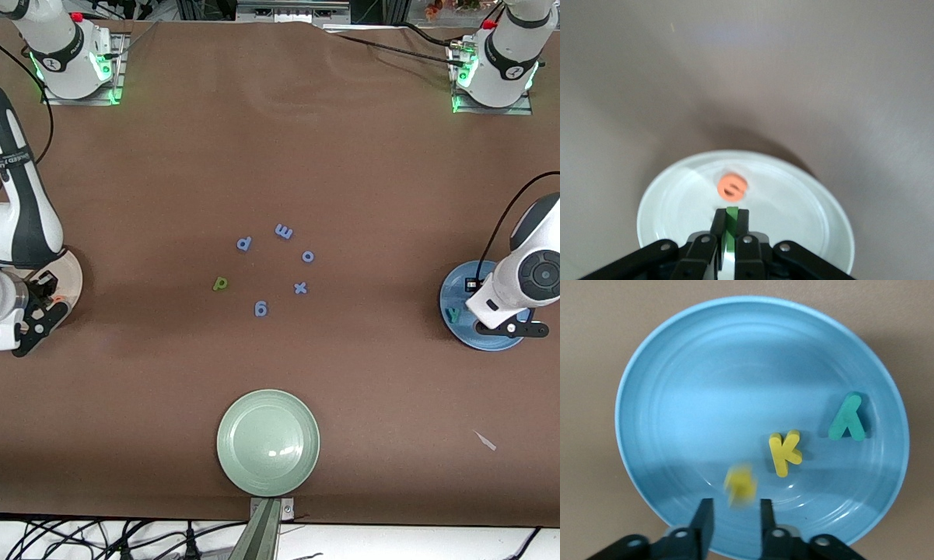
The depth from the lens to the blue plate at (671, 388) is 181 mm.
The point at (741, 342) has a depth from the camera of 161 mm.
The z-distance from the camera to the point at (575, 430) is 224 mm.
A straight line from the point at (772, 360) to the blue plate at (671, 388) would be 74 mm long.
